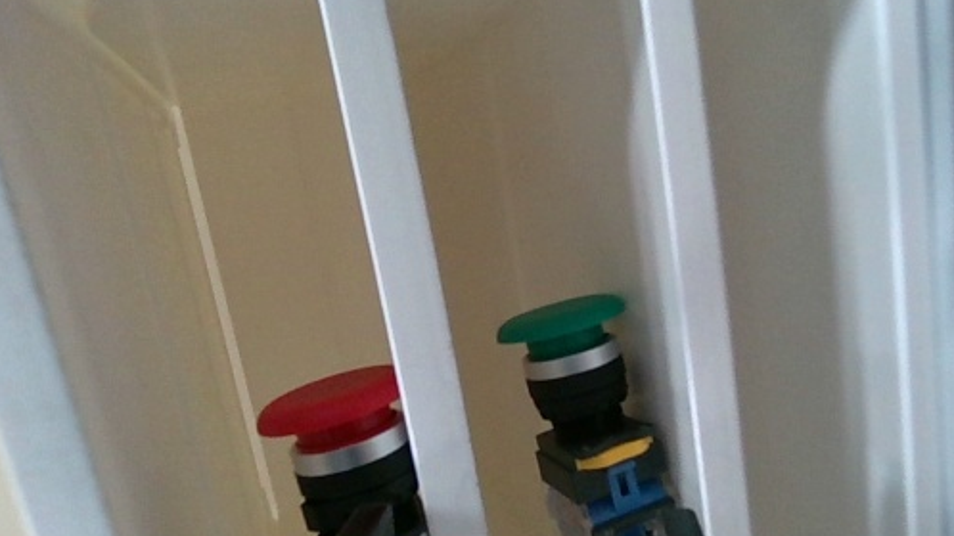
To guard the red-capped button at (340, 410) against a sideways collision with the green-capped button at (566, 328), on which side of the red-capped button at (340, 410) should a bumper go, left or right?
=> right
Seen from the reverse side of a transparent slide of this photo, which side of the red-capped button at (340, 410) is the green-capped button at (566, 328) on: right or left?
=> left
